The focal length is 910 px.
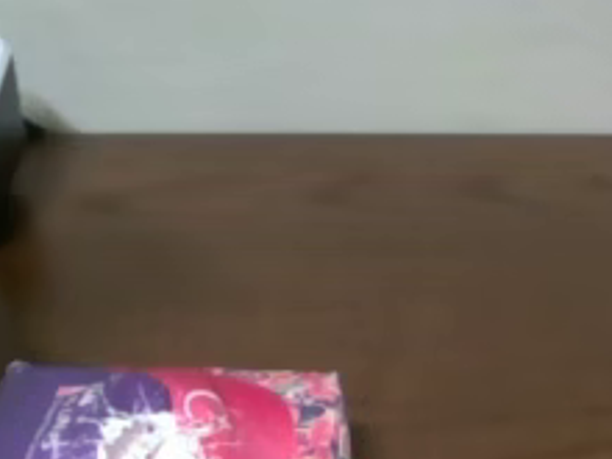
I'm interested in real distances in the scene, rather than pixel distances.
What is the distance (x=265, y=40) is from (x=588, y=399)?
307 mm

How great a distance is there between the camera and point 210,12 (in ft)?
1.84

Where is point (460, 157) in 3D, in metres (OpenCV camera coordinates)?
(0.097, -0.045, 0.577)

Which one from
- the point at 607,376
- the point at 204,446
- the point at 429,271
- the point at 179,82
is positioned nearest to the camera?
the point at 204,446

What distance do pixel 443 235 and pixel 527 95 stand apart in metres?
0.14

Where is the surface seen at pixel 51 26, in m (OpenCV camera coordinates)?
(-0.161, -0.128, 0.569)

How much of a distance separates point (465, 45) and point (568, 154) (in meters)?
0.10

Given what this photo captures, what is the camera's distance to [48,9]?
56.4 cm

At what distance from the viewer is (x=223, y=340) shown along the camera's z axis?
0.41 m

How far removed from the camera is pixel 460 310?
43.1cm

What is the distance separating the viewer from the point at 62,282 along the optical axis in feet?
1.48

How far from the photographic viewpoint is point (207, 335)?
0.41 meters

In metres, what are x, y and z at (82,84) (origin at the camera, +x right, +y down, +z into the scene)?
(-0.146, -0.094, 0.588)

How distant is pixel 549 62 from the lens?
57.1 cm

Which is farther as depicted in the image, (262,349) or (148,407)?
(262,349)

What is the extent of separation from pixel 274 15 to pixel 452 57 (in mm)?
114

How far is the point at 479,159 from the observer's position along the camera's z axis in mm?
573

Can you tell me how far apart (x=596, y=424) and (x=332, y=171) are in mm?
252

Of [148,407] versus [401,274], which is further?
[401,274]

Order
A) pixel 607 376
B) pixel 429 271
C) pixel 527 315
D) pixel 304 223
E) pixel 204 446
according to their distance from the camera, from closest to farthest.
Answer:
pixel 204 446 → pixel 607 376 → pixel 527 315 → pixel 429 271 → pixel 304 223

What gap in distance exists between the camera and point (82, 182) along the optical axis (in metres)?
0.55

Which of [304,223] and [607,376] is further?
[304,223]

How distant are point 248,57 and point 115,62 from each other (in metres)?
0.09
